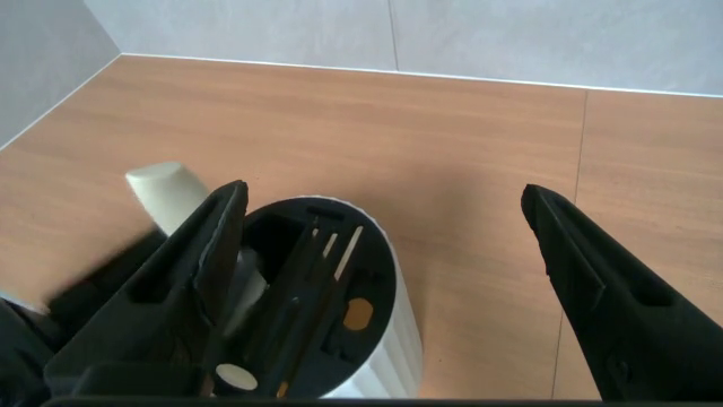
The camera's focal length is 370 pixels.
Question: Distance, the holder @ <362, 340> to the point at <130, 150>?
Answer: 74.3cm.

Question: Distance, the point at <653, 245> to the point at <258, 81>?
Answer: 74.3cm.

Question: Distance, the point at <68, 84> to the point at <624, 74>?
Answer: 116.3cm.

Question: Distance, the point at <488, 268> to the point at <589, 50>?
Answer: 35.7cm.

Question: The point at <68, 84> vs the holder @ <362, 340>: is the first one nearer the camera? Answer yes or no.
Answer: No.

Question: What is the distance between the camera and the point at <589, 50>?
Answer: 52.8cm.

